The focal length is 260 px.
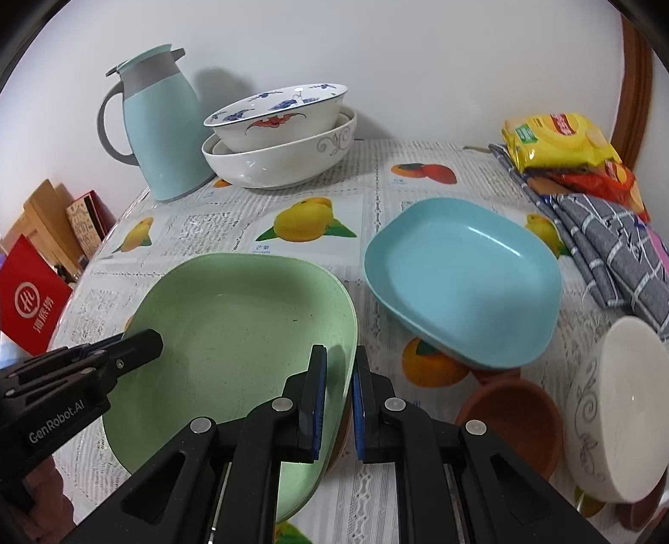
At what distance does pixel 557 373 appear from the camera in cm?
12.7

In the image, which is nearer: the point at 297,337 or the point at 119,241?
the point at 297,337

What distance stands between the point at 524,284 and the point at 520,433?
0.118 meters

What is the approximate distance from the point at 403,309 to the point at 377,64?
36.8 cm

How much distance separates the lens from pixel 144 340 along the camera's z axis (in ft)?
0.399

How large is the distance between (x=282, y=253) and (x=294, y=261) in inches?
2.91

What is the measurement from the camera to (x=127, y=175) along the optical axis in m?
0.448

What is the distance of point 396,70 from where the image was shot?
0.309 metres

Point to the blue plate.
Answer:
[461, 277]

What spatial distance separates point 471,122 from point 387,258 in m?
0.349

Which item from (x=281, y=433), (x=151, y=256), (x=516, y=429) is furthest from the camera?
(x=151, y=256)

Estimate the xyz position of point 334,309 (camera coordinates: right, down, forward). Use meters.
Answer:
(0.000, 0.020, 0.137)

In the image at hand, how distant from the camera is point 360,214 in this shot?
246mm

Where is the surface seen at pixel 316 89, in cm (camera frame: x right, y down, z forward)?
(-2.6, -26.5, 31.6)

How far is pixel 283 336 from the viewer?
148 millimetres

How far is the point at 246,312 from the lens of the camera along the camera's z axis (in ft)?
0.534

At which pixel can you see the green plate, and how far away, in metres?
[239, 337], 0.153 metres

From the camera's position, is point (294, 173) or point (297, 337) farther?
point (294, 173)

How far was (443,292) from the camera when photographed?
7.06 inches
